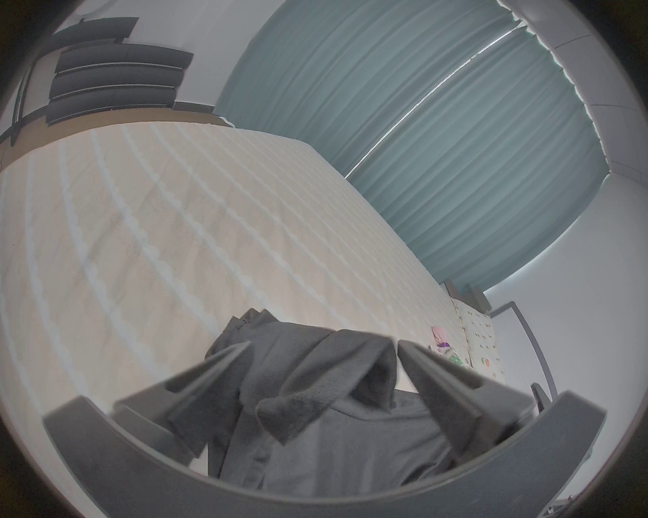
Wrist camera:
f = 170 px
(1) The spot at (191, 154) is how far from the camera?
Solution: 29.6 cm.
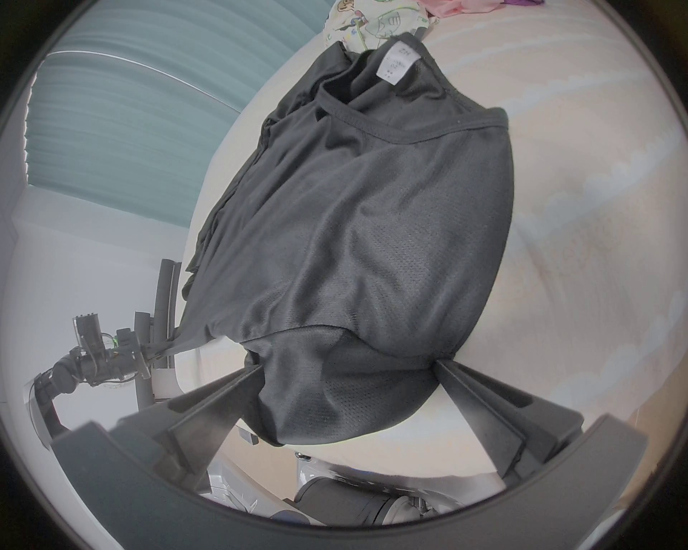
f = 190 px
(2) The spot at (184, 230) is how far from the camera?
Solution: 190.6 cm.
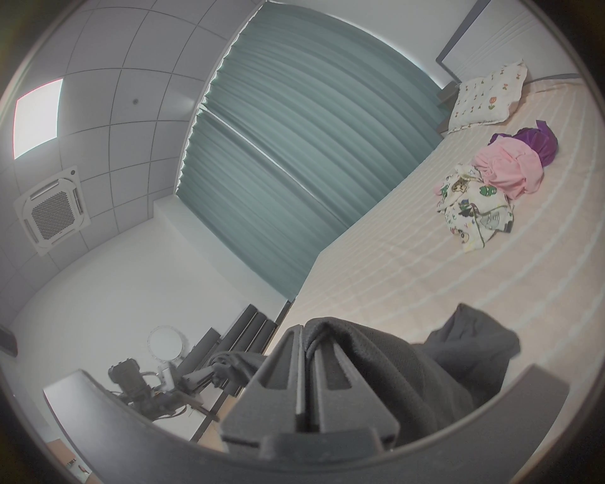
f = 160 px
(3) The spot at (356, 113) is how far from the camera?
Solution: 123.1 cm.
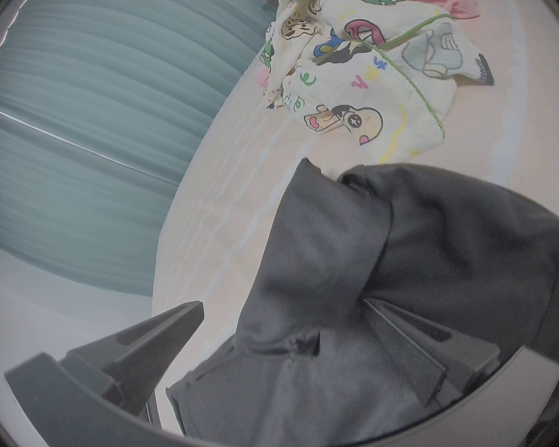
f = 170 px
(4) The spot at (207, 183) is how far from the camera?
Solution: 42.9 cm.
